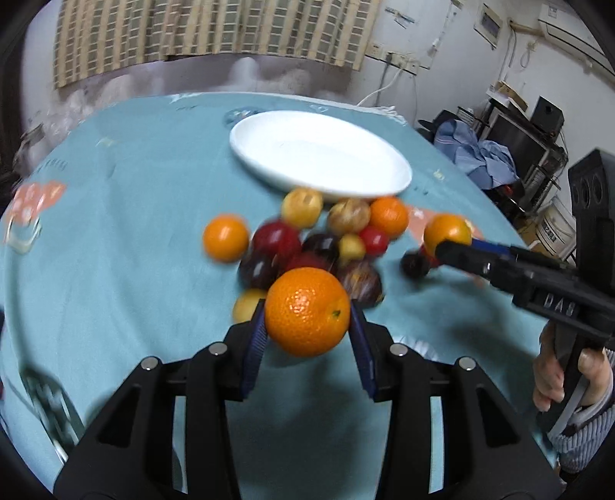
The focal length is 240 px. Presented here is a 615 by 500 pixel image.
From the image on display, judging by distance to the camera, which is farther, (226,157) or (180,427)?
(226,157)

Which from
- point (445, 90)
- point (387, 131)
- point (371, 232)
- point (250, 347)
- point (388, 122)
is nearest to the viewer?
point (250, 347)

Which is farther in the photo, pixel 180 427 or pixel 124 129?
pixel 124 129

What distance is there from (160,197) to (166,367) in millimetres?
199

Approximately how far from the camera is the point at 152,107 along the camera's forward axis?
37.2cm

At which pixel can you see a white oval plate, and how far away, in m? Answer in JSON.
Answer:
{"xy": [321, 154], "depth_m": 0.334}

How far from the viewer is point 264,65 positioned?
0.810 meters

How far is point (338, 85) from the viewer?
3.148 feet

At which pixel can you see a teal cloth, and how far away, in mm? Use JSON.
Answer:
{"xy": [115, 192], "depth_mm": 195}

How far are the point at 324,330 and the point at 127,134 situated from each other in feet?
1.419

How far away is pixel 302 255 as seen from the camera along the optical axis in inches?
6.57

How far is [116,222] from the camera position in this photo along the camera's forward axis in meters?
0.172

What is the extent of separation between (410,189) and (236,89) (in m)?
0.946

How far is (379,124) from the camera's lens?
51.1 cm

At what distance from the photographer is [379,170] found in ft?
1.112

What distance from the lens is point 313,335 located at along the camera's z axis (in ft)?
0.310

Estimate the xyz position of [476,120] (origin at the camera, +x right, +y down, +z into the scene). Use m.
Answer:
(1.070, -0.780, 1.058)

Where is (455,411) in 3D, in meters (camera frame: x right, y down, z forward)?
(0.046, 0.052, 0.048)

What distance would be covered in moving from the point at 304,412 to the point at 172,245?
0.532 feet
